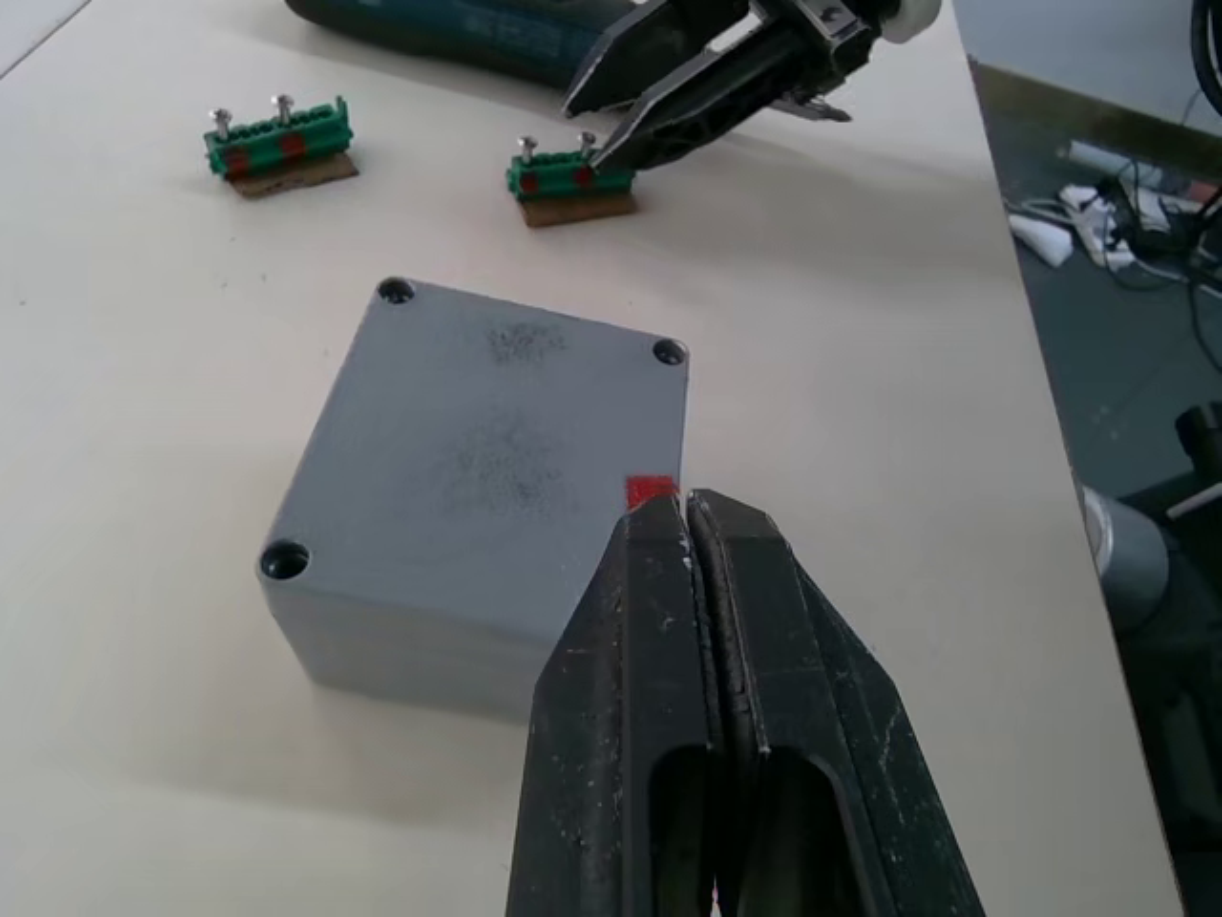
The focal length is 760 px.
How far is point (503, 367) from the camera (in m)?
0.15
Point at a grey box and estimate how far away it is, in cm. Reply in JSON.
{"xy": [489, 430], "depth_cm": 14.0}
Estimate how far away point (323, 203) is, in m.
0.25
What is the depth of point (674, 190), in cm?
28.5
